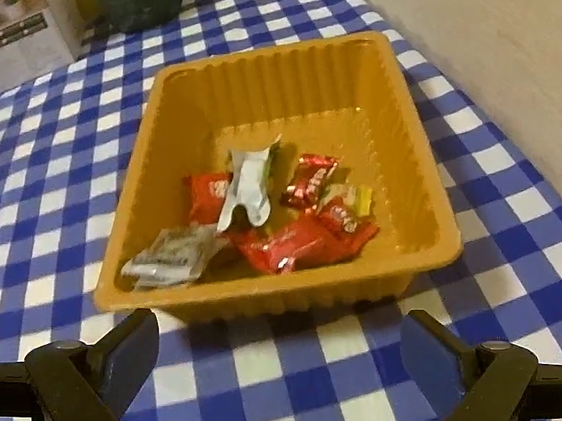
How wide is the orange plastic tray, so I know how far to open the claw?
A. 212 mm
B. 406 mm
A.

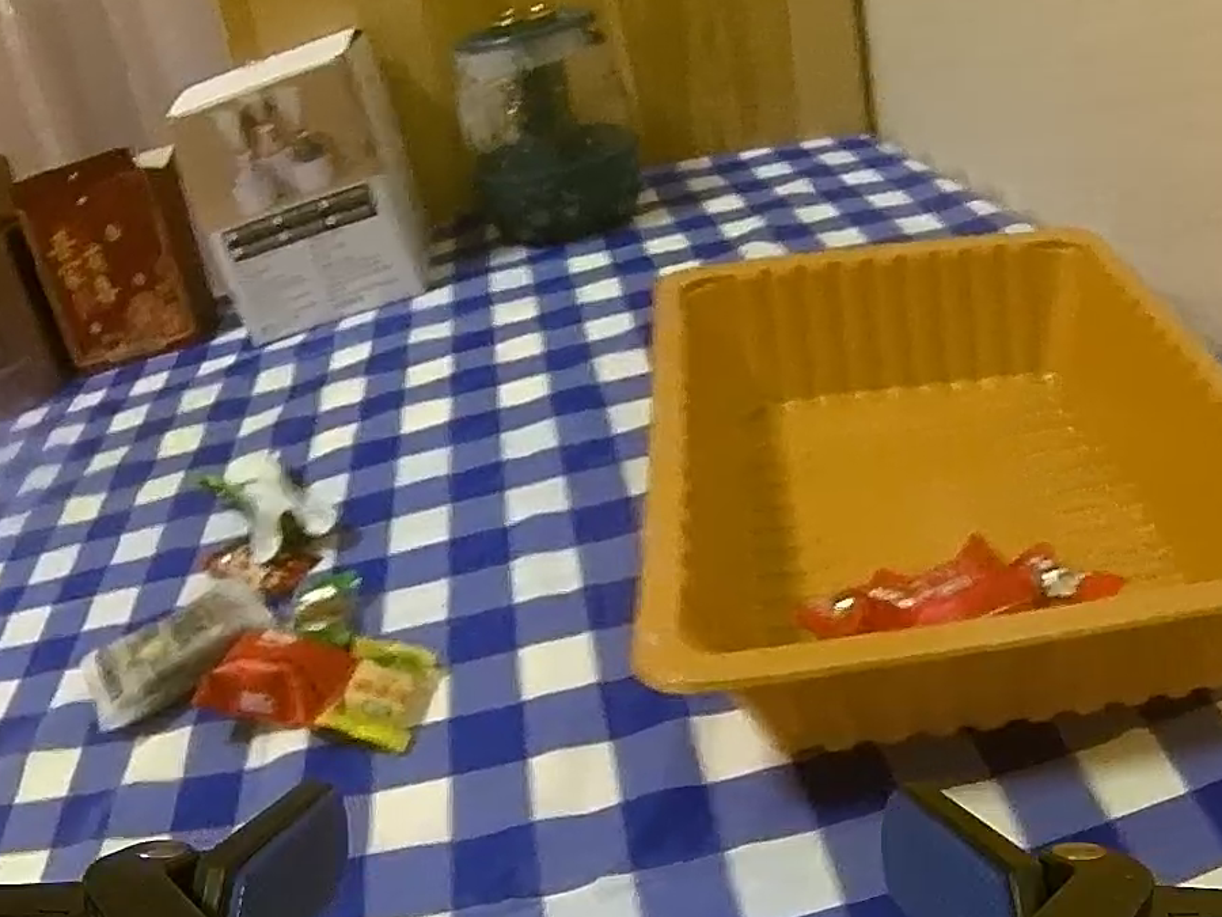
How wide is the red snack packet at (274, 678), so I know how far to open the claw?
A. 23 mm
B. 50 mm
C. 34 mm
C.

